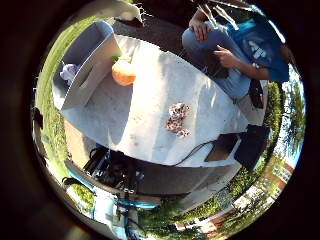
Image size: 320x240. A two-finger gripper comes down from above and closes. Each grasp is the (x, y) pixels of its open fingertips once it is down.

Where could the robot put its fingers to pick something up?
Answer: [[166, 119], [183, 122]]

